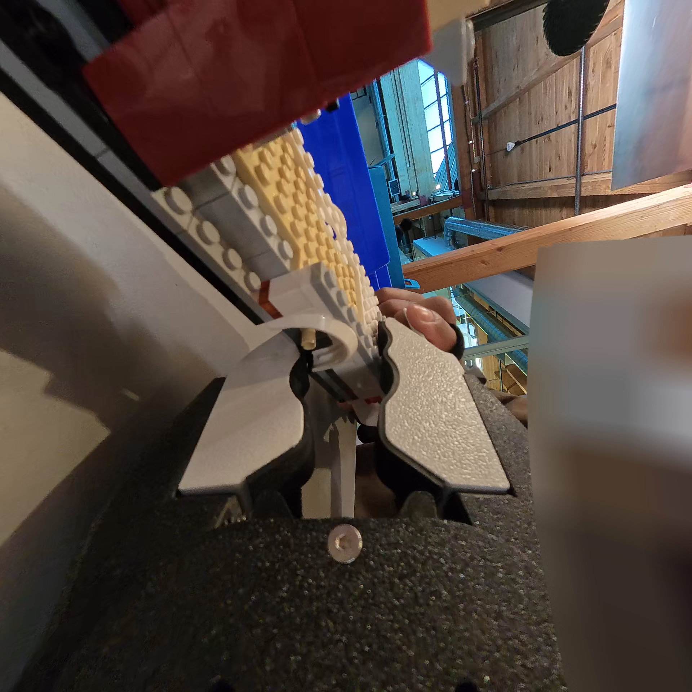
greater camera distance (pixel [579, 114], pixel [442, 442])	pixel [579, 114]
pixel [179, 9] or pixel [561, 75] farther away	pixel [561, 75]
depth to pixel [185, 453] (inches)	2.7
camera depth of pixel [579, 2] (inches)	42.1
depth reading for pixel [660, 65] (inches)	57.0
estimated 3D distance, pixel [579, 114] to pixel [442, 442] (inches)	166.7
distance from pixel [185, 453] to pixel [579, 2] (inches)	73.3
